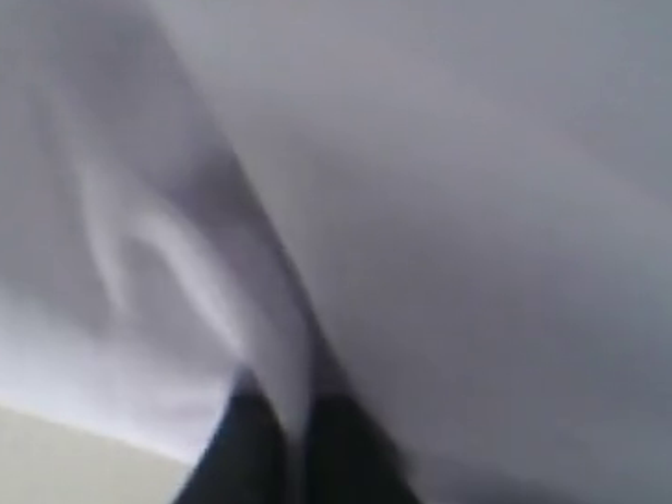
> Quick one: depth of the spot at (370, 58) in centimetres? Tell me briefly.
Estimated at 11.5 centimetres.
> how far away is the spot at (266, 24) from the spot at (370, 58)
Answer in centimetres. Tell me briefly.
Roughly 1.4 centimetres.
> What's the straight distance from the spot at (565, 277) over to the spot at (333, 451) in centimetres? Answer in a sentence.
My estimate is 3.6 centimetres.
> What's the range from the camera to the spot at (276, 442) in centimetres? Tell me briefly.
About 10.4 centimetres.
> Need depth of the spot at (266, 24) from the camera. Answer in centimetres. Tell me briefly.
Roughly 11.6 centimetres.
